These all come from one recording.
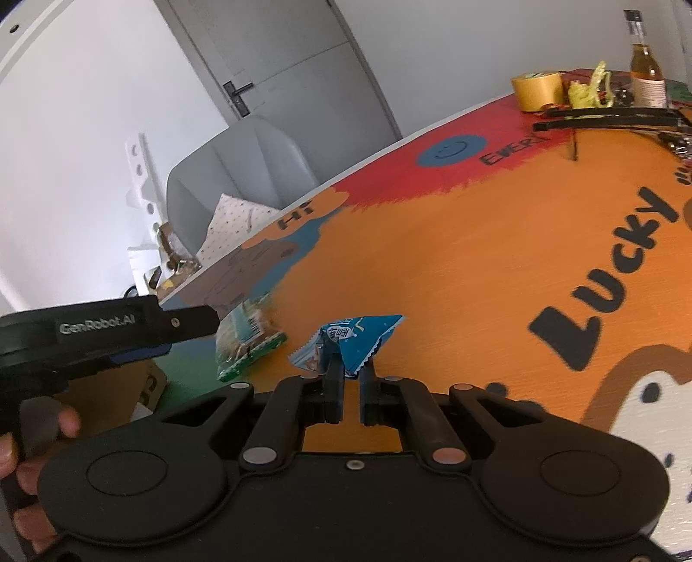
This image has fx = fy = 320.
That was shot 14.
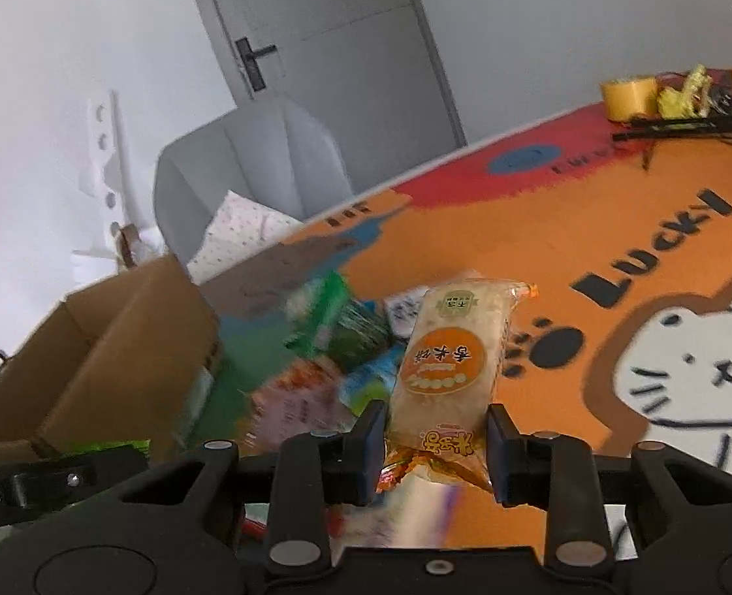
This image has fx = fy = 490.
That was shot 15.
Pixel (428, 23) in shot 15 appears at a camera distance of 185.3 cm.
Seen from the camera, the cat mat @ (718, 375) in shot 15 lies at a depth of 19.6 cm.
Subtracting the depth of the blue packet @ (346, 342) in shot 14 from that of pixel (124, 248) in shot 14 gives 149.8 cm.
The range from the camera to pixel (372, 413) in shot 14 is 9.3 cm.
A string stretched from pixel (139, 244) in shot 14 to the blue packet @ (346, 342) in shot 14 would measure 198.1 cm.
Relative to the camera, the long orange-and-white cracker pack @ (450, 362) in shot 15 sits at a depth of 14.7 cm.
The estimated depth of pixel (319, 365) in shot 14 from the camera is 12.8 cm.
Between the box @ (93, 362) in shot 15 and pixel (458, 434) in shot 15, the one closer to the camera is pixel (458, 434) in shot 15.
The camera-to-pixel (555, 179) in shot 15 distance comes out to 46.2 cm.
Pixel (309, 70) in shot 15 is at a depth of 185.2 cm.
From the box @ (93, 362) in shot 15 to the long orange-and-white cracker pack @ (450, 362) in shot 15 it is 21.9 cm.
